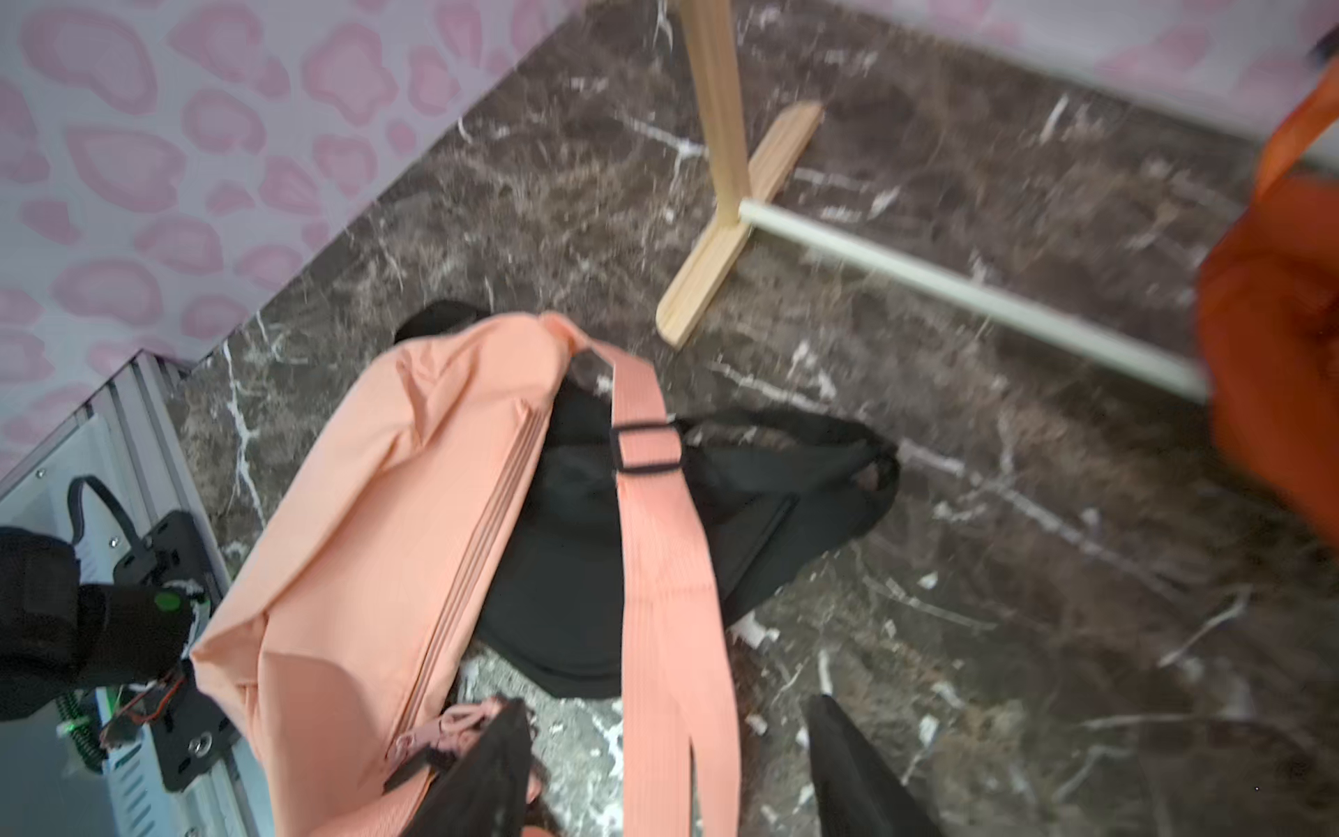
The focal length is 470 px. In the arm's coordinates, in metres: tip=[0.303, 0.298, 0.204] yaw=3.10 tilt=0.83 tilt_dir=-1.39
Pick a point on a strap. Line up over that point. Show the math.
Strap: at (676, 667)
Spot straight below the gripper: (752, 631)
Offset right in the image ≈ -0.040 m
Offset up in the image ≈ -0.017 m
Image right, in the arm's axes = (cos(yaw), sin(yaw)) = (cos(3.10), sin(3.10)) = (-0.999, 0.042)
Image up, in the arm's axes = (-sin(yaw), cos(yaw)) = (-0.042, -0.999)
Move = offset right * image right + offset up * image up = -0.040 * (-0.999, 0.042) + (-0.017) * (-0.042, -0.999) = (0.041, 0.015) m
New position = tip + move = (0.303, 0.298) + (0.041, 0.015) = (0.344, 0.313) m
Length of the move = sqrt(0.041^2 + 0.015^2) = 0.044 m
Lined up before moving (within 0.02 m)? 0.044 >= 0.02, so no
